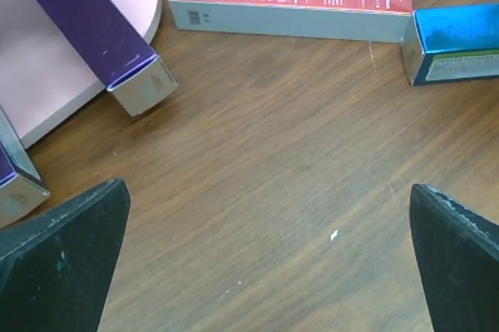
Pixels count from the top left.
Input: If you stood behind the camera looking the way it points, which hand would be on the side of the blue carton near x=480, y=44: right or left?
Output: Right.
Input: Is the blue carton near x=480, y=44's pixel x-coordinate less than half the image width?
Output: No.
